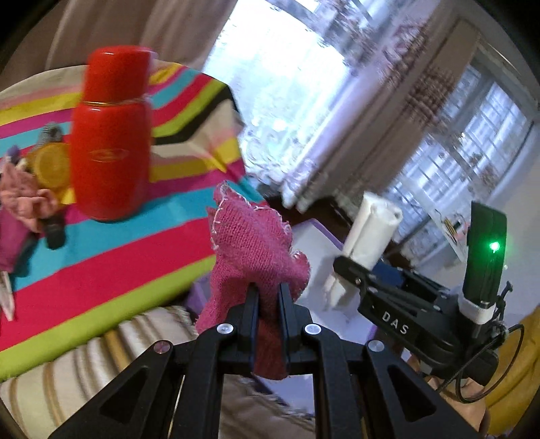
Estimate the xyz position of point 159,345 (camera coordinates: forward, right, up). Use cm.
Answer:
(6.5, -4.2, -4.4)

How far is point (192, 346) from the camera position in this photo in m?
0.072

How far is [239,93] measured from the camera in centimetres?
70.0

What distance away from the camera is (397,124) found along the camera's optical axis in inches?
45.99

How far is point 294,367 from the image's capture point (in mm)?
64

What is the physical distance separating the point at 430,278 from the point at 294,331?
163.1 centimetres

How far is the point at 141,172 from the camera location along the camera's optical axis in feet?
0.751

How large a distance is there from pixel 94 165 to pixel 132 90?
0.309 ft

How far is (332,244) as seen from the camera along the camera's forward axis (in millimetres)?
434

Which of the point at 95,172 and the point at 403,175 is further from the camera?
the point at 403,175

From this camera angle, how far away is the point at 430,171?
4.425ft

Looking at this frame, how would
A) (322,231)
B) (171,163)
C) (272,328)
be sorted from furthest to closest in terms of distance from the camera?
(322,231) > (171,163) > (272,328)

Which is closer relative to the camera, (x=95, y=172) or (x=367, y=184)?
(x=95, y=172)

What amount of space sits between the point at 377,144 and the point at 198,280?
1620 millimetres

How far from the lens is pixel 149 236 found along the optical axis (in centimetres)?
25.6

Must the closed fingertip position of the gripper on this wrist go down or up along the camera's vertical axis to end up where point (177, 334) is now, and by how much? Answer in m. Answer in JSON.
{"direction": "down", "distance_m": 0.065}

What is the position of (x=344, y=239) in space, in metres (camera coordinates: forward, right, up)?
(1.618, 0.636, -0.055)

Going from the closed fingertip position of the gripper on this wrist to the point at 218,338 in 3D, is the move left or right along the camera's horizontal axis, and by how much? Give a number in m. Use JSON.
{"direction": "left", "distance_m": 0.018}

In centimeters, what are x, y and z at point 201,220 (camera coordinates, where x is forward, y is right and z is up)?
(31.6, -10.3, 1.9)

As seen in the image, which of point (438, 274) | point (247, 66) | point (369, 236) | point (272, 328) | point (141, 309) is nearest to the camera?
point (272, 328)

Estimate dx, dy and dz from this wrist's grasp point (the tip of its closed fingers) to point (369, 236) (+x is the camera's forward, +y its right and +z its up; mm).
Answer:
(31, 87, 31)

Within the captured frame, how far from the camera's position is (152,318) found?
18.1cm

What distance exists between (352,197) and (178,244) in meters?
1.638

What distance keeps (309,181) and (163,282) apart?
112.4 cm

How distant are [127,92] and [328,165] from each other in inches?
44.30

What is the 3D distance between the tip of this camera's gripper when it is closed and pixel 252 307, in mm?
37

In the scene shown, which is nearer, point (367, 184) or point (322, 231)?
point (322, 231)
